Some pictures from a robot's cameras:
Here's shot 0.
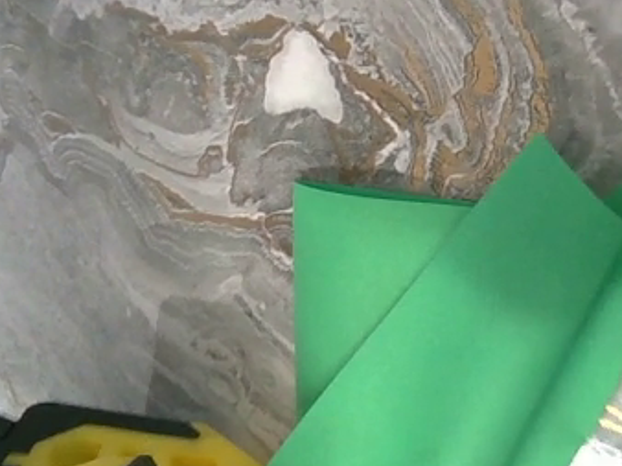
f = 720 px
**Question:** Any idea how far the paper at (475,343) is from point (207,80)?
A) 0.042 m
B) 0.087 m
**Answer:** B)

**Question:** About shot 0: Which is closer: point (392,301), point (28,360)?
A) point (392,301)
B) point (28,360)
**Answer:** A)

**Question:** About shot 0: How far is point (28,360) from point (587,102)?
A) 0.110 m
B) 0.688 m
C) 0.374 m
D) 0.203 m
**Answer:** D)

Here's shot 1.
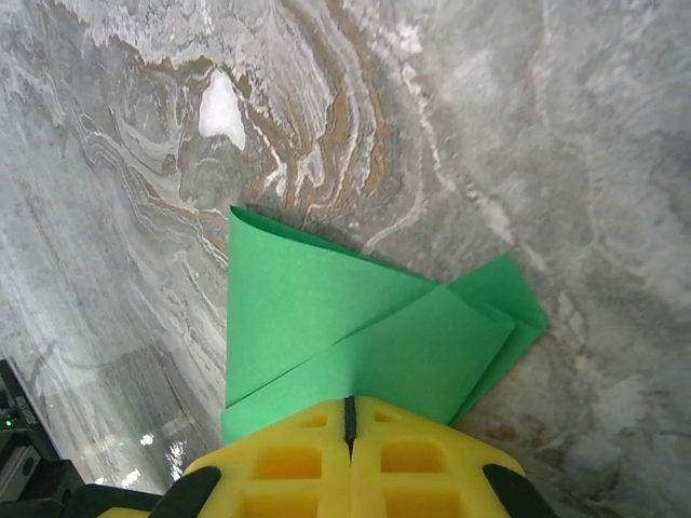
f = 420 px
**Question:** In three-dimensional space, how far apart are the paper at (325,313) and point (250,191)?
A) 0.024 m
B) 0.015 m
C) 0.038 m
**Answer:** C)

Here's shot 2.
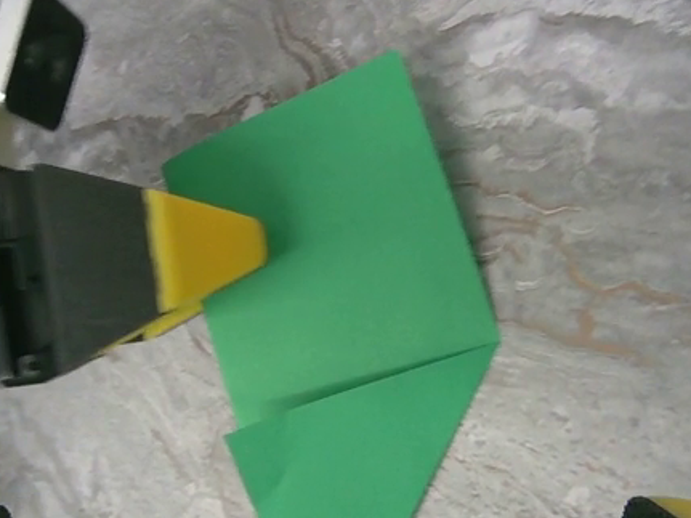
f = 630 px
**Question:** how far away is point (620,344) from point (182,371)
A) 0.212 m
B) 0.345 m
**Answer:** A)

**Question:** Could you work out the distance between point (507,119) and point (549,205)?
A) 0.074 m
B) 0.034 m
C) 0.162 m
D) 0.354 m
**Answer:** B)

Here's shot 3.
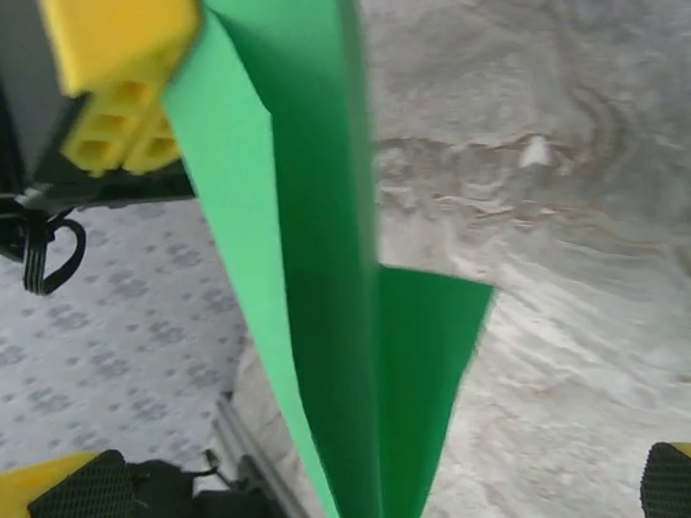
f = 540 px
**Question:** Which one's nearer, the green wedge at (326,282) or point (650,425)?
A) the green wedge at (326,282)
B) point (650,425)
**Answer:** A)

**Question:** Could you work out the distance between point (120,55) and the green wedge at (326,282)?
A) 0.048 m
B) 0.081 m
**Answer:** B)

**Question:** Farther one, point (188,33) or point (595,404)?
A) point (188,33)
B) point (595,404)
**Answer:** B)

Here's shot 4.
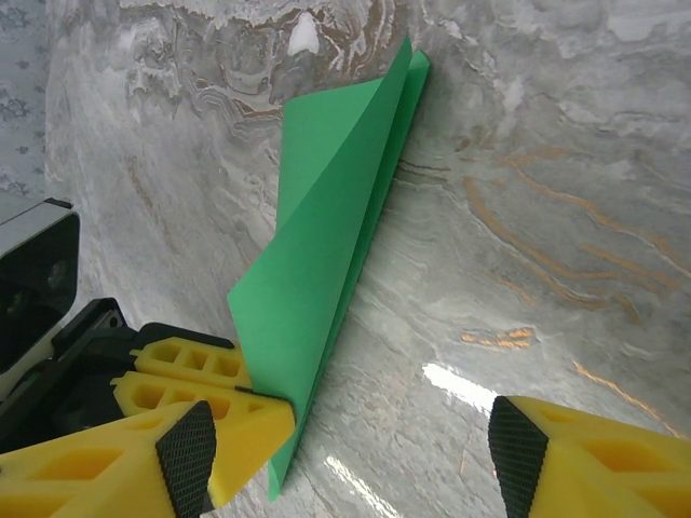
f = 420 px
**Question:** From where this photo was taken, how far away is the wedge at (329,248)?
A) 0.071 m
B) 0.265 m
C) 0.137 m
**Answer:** C)

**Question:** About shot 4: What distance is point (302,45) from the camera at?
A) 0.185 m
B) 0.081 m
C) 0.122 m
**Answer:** A)

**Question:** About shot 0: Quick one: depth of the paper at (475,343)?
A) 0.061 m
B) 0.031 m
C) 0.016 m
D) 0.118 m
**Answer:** D)

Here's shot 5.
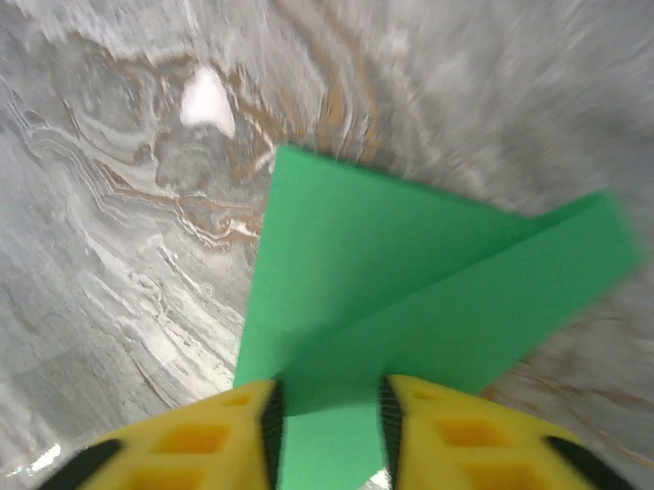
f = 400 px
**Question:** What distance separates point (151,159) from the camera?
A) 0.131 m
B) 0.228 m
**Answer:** A)

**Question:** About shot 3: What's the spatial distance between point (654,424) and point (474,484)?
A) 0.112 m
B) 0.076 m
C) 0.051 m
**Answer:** A)

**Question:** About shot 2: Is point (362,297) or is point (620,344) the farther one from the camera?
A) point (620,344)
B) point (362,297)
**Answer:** B)

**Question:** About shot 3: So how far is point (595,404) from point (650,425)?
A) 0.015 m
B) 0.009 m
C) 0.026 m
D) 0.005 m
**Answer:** C)

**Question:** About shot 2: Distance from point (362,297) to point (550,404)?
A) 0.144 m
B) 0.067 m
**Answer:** B)

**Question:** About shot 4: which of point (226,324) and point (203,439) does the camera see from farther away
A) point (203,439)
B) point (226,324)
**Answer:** B)

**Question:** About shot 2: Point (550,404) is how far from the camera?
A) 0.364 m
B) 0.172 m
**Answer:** B)

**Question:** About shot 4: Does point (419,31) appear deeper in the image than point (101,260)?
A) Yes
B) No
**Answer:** B)

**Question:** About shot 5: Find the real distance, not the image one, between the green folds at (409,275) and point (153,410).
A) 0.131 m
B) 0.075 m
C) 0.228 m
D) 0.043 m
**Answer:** A)

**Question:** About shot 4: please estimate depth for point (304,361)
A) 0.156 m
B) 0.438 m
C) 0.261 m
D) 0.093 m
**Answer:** A)

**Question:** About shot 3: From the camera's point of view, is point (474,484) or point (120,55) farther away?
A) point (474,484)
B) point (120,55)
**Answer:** A)

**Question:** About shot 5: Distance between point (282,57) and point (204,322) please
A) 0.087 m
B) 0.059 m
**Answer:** A)

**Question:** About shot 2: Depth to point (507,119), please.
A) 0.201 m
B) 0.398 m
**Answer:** A)

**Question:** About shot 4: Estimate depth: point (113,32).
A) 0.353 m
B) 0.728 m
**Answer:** A)

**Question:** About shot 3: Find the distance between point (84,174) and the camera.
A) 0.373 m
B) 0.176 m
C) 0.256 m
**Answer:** B)

